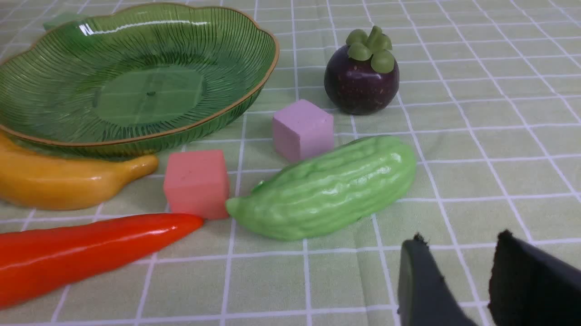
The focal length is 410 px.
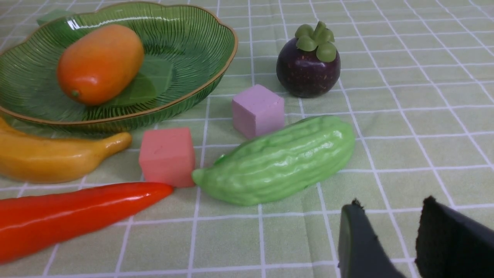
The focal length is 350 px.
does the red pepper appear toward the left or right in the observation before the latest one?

left

